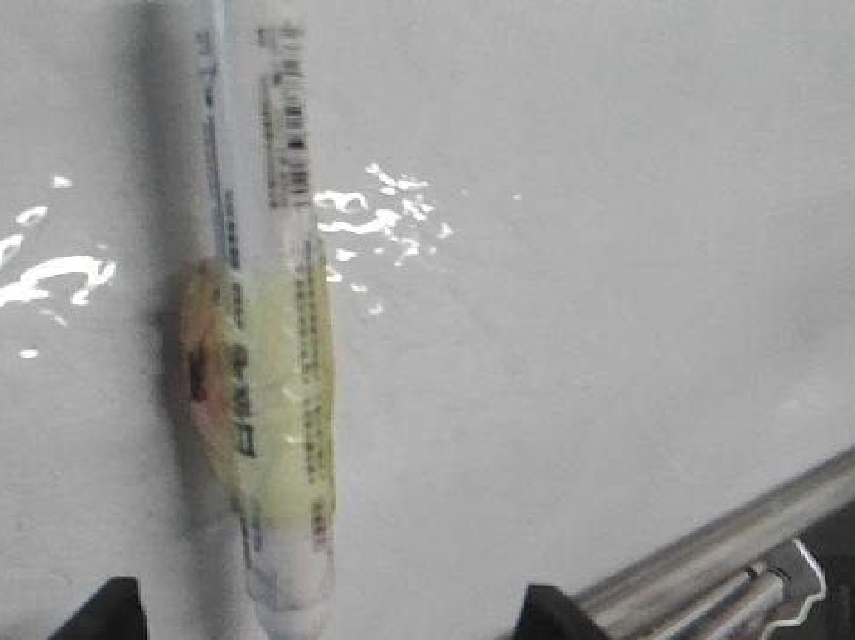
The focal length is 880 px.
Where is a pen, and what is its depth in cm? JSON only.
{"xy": [254, 317], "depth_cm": 13.2}
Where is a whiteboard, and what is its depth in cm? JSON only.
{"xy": [616, 222], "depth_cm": 22.5}
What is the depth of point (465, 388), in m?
0.205
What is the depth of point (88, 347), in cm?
15.0
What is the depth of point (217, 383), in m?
0.140
